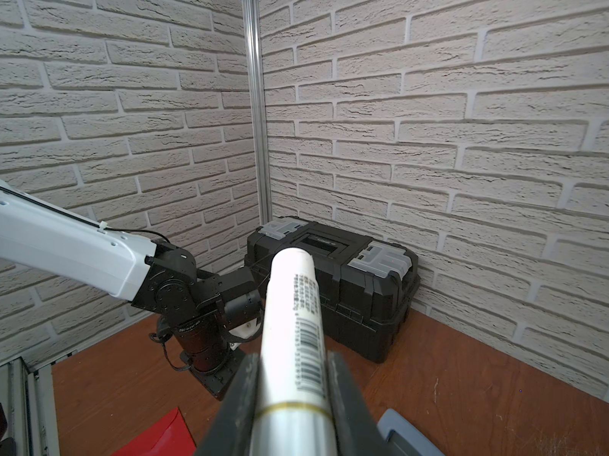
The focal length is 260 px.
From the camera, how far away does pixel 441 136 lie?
21.65 inches

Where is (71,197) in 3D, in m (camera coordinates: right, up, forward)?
(-0.537, 0.065, 0.570)

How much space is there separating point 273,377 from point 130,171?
74.0 cm

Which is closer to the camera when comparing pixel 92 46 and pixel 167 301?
pixel 167 301

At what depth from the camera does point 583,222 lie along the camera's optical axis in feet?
1.455

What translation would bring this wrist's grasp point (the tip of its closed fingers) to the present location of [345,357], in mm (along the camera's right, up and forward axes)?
(89, -209, 459)

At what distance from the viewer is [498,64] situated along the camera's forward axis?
457 mm

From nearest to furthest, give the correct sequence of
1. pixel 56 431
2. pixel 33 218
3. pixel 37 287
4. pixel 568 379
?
1. pixel 33 218
2. pixel 56 431
3. pixel 568 379
4. pixel 37 287

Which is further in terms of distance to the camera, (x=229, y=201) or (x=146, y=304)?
(x=229, y=201)

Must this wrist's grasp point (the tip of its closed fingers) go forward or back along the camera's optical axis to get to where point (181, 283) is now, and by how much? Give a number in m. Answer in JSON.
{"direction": "forward", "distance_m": 0.205}

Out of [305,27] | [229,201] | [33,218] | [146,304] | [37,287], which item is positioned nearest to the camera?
[33,218]

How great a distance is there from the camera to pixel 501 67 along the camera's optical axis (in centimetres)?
45.4

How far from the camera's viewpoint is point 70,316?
2.048 ft

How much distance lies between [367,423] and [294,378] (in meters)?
0.022

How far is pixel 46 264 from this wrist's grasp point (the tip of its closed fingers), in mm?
280

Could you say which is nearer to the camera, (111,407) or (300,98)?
(111,407)

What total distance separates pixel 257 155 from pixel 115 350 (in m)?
0.673

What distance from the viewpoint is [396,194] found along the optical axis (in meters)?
0.656

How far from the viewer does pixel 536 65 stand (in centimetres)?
42.3

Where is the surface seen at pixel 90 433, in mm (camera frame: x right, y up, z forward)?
(-364, -326, 429)

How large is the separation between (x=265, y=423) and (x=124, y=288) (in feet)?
0.884

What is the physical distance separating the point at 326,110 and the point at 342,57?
0.124 m

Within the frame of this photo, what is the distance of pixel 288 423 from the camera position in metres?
0.067

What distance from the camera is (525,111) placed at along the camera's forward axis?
1.470 feet

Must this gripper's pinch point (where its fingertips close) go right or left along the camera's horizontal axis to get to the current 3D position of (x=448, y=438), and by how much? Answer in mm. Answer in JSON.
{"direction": "right", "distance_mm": 232}

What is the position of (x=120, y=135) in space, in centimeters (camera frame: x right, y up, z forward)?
(-45.2, 21.3, 61.1)

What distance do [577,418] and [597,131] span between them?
1.434 feet
